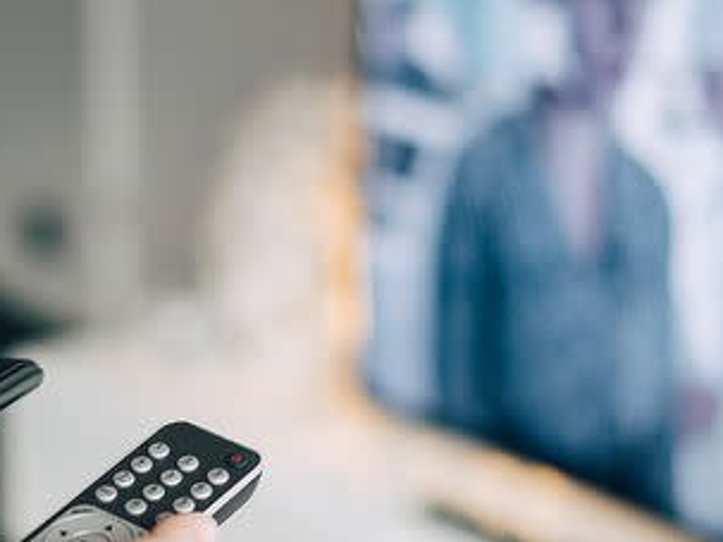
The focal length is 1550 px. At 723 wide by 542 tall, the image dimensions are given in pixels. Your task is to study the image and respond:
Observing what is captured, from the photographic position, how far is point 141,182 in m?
2.35

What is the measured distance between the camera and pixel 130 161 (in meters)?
2.36

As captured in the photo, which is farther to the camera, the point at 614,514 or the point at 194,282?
the point at 194,282

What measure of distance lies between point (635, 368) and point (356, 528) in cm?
30

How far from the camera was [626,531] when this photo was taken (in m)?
1.42

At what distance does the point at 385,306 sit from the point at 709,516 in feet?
1.27

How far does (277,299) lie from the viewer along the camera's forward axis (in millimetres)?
1739

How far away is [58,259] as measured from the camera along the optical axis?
255 cm

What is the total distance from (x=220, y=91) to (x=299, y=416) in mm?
737

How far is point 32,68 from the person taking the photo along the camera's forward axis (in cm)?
247

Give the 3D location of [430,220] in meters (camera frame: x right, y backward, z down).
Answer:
(0.07, -1.49, -0.05)

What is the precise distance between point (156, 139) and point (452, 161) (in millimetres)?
922

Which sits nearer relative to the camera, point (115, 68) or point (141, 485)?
point (141, 485)

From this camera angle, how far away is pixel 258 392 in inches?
60.3

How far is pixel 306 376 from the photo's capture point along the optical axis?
1.67 m

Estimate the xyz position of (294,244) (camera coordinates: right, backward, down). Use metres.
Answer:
(-0.08, -1.76, -0.03)

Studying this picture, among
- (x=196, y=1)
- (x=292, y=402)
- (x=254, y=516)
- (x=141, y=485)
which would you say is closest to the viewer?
(x=141, y=485)

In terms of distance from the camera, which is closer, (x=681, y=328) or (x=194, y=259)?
(x=681, y=328)

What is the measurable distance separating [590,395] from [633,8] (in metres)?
0.34

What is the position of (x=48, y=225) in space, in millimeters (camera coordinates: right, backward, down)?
(-510, -2507, -75)

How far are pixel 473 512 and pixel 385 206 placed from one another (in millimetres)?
309

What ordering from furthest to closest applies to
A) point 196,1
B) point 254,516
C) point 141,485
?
point 196,1 > point 254,516 > point 141,485

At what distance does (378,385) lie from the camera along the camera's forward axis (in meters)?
1.59
